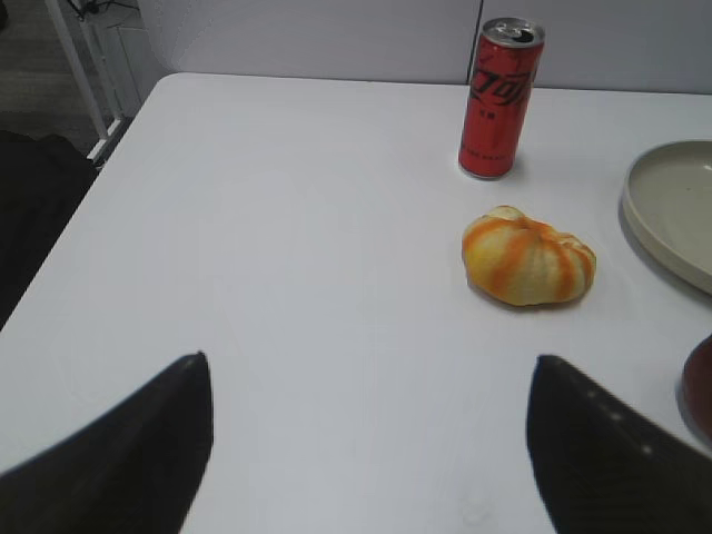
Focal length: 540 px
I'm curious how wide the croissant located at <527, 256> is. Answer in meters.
About 0.099 meters
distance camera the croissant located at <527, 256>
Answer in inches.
About 15.7 inches
